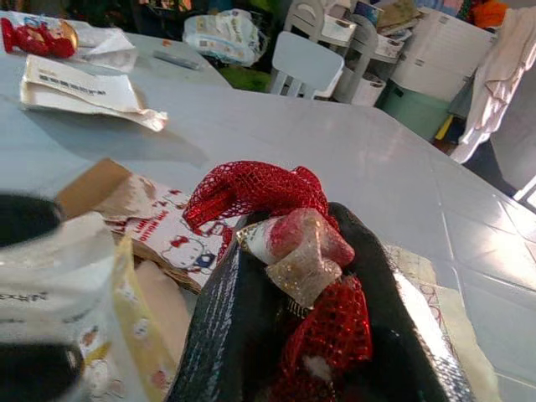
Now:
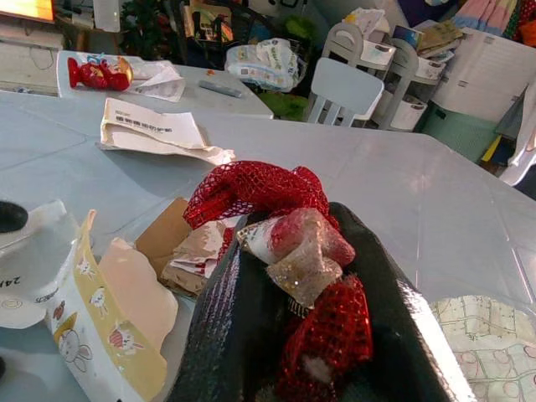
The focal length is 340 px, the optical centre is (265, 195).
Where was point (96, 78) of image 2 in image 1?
[35, 42]
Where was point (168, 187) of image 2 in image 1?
[96, 149]
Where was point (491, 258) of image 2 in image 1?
[422, 221]
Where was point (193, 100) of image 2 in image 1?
[146, 70]
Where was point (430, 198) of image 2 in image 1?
[372, 166]
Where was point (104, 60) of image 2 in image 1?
[44, 23]
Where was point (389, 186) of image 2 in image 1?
[333, 154]
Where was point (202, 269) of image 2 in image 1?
[122, 227]
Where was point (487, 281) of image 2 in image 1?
[416, 241]
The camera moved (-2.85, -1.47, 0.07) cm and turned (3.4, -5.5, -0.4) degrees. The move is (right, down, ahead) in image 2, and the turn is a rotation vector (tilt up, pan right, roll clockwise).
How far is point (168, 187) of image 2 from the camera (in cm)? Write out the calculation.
Match in image 1: (96, 149)
Lens distortion: small
With the camera's turn undone = (96, 149) rotated by (-3.4, 5.5, 0.4) degrees = (136, 170)
Shift in x = 136 - 168 = -32 px
Pixels from centre = 136 - 265 = -129 px
Depth = (focal length × move right - pixels from centre × move ahead) / shift = (340 × (-2.85) - (-129) × 0.07) / (-32) = (-969 - (-9.03)) / (-32) = -959.97 / (-32) = 30.0 cm
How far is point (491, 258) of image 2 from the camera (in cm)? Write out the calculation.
Match in image 1: (422, 221)
Lens distortion: small
With the camera's turn undone = (422, 221) rotated by (-3.4, 5.5, 0.4) degrees = (465, 245)
Shift in x = 465 - 491 = -26 px
Pixels from centre = 465 - 265 = 200 px
Depth = (focal length × move right - pixels from centre × move ahead) / shift = (340 × (-2.85) - 200 × 0.07) / (-26) = (-969 - 14) / (-26) = -983 / (-26) = 37.8 cm
